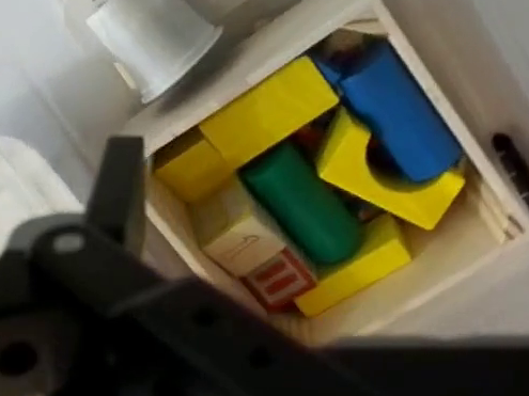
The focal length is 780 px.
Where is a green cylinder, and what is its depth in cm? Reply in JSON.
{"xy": [301, 203], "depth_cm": 36.9}
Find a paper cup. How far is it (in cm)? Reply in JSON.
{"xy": [155, 29], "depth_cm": 33.8}
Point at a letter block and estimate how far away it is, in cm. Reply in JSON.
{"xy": [251, 243], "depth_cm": 36.1}
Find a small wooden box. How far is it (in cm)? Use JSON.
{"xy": [445, 274], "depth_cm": 35.5}
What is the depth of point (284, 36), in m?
0.34
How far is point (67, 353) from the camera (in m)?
0.12
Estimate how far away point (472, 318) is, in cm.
43.0
